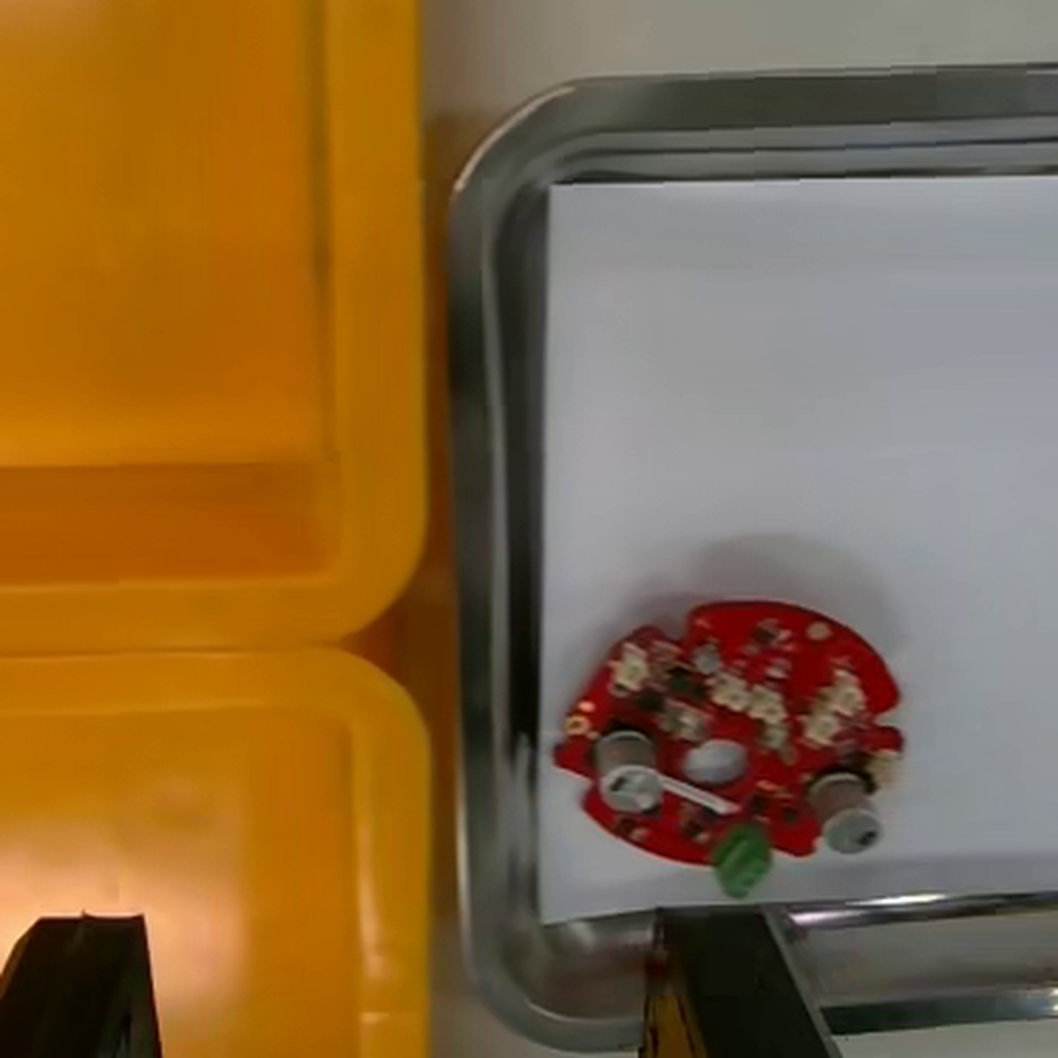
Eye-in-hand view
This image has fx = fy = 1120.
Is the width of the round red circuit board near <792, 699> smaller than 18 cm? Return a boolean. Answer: true
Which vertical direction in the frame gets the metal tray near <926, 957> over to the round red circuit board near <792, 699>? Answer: up
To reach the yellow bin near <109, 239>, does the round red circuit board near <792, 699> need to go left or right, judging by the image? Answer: left
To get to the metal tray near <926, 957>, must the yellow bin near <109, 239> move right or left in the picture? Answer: right
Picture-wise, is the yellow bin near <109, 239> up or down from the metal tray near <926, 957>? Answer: up
